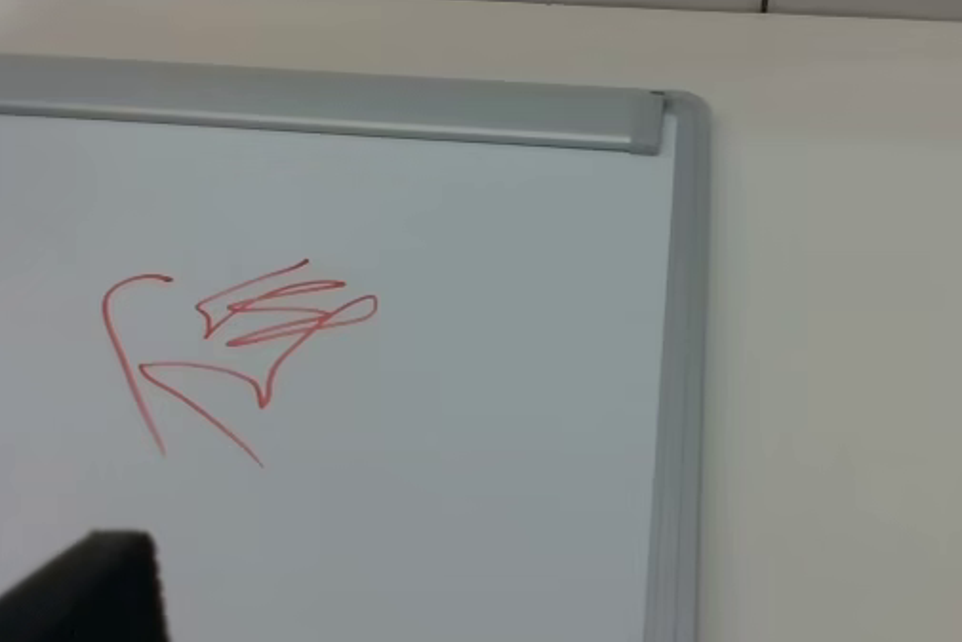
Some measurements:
would 50 centimeters of forward travel leave the gripper short of the scribble at (231,347)
No
how much do we shift the wrist sideways to center the fingers on the scribble at (231,347)
Left: 11.6 centimeters
